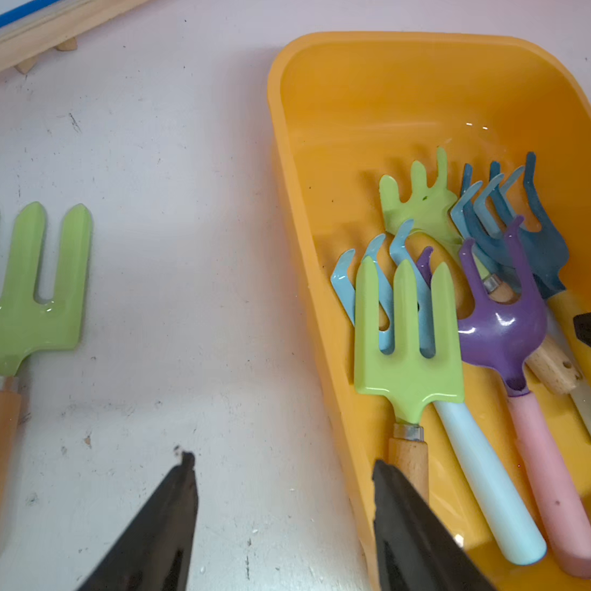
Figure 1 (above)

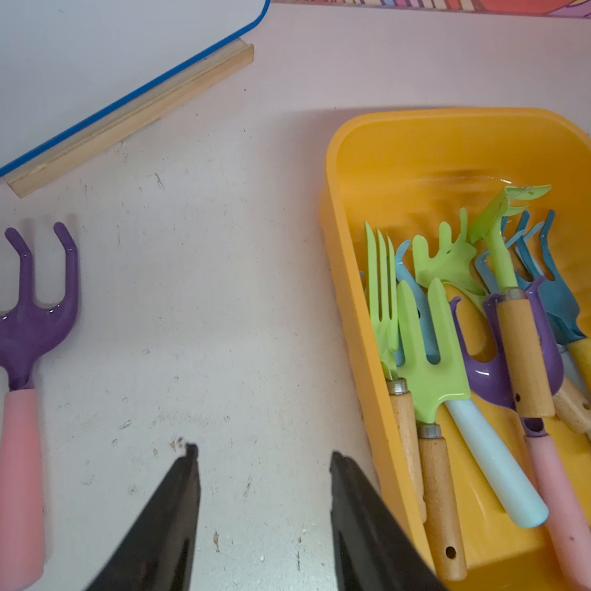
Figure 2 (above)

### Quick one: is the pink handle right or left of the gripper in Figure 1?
Right

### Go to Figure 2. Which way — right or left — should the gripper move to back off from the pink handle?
Right

